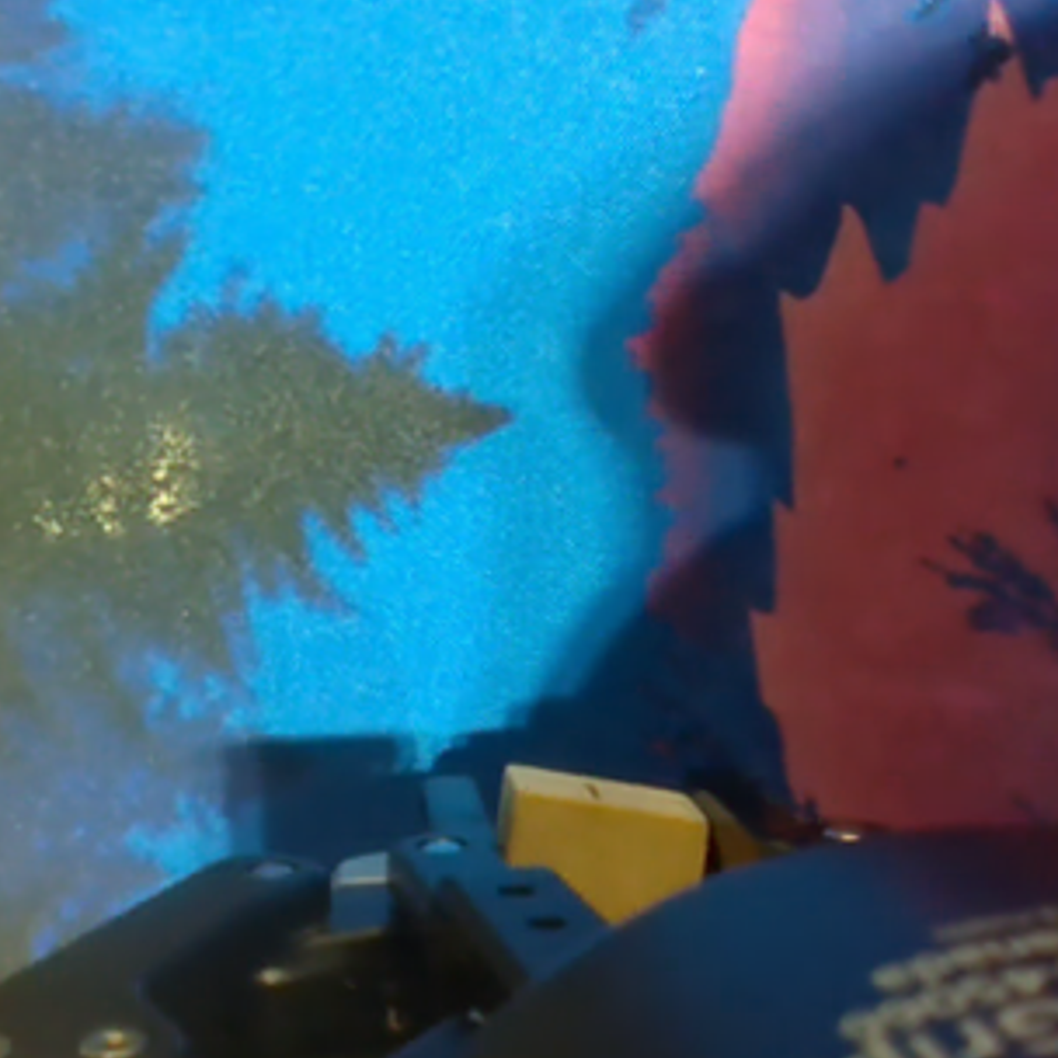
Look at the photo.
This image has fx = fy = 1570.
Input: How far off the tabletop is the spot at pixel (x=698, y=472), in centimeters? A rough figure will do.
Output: 0
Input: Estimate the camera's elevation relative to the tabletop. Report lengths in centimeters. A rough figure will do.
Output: 23
